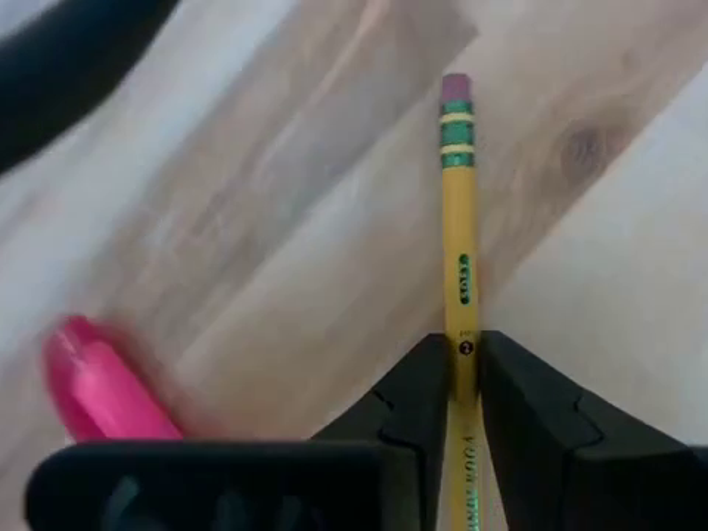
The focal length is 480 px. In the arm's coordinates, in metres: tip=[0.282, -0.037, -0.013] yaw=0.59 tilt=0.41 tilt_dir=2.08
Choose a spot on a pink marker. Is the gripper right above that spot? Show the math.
Pink marker: at (102, 387)
Spot straight below the gripper: (464, 352)
Error right in the image ≈ -0.081 m
Error up in the image ≈ -0.006 m
Image right, in the arm's axes = (cos(yaw), sin(yaw)) = (cos(0.59), sin(0.59)) = (0.831, 0.556)
Image up, in the arm's axes = (-sin(yaw), cos(yaw)) = (-0.556, 0.831)
Move = error right * image right + error up * image up = -0.081 * (0.831, 0.556) + (-0.006) * (-0.556, 0.831) = (-0.064, -0.050) m
New position = tip + move = (0.282, -0.037) + (-0.064, -0.050) = (0.218, -0.087) m
Distance to move = sqrt((-0.064)^2 + (-0.050)^2) = 0.081 m
Lined up (within 0.02 m)? 0.081 >= 0.02, so no
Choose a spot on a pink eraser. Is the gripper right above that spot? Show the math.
Pink eraser: at (456, 87)
Spot straight below the gripper: (464, 352)
Error right in the image ≈ -0.002 m
Error up in the image ≈ 0.059 m
Image right, in the arm's axes = (cos(yaw), sin(yaw)) = (cos(0.59), sin(0.59)) = (0.831, 0.556)
Image up, in the arm's axes = (-sin(yaw), cos(yaw)) = (-0.556, 0.831)
Move = error right * image right + error up * image up = -0.002 * (0.831, 0.556) + 0.059 * (-0.556, 0.831) = (-0.034, 0.048) m
New position = tip + move = (0.282, -0.037) + (-0.034, 0.048) = (0.248, 0.011) m
Distance to move = sqrt((-0.034)^2 + 0.048^2) = 0.059 m
Lined up (within 0.02 m)? 0.059 >= 0.02, so no
